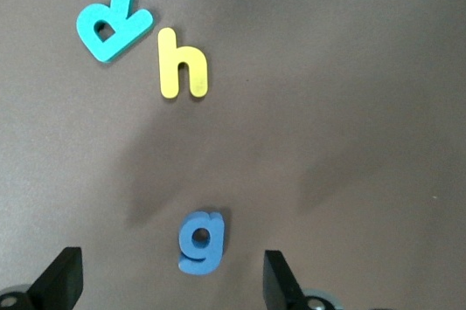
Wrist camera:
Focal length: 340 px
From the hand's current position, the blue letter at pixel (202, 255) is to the right.
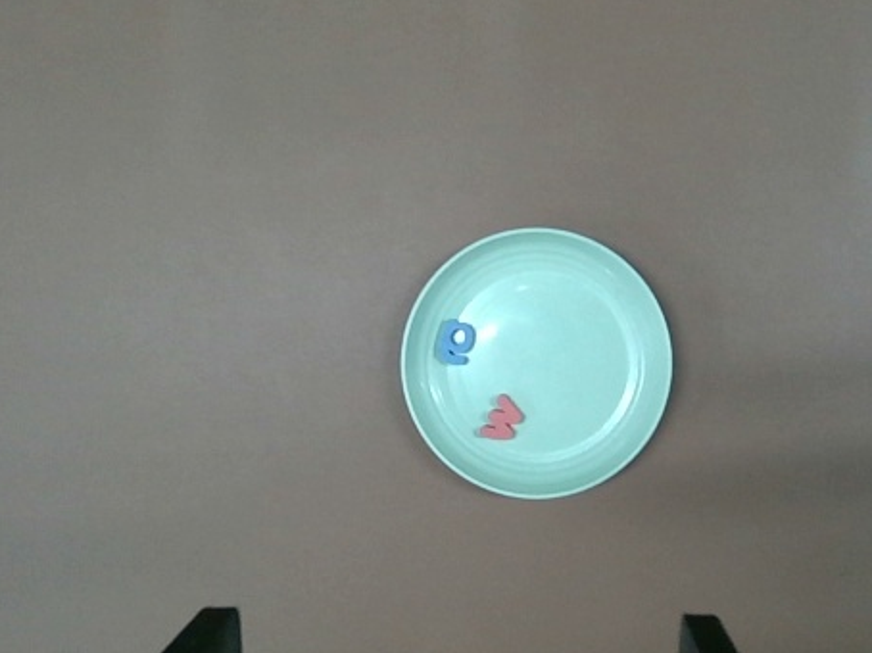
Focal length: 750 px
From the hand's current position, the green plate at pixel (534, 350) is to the right.
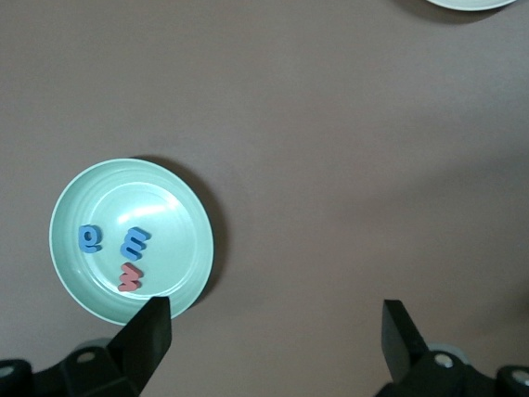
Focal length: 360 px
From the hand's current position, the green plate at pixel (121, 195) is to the left.
